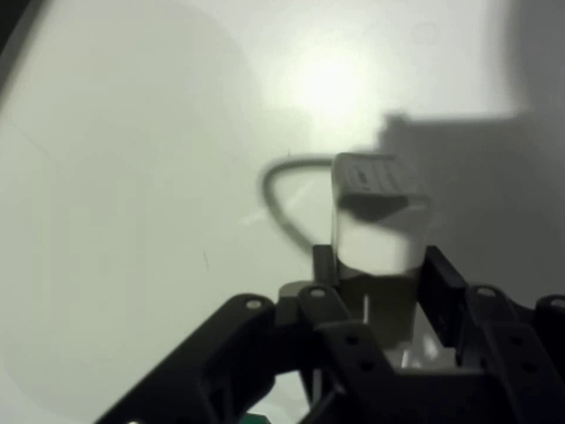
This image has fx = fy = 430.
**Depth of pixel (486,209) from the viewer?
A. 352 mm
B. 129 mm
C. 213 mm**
C

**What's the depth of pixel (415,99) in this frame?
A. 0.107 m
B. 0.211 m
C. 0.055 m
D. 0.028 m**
B

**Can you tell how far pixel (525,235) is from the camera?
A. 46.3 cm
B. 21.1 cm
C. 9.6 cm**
B

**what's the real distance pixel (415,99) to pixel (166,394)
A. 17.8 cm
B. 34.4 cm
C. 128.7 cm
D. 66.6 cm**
A

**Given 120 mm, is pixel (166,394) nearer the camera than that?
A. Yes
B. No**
A

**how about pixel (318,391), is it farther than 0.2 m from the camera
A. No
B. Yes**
A

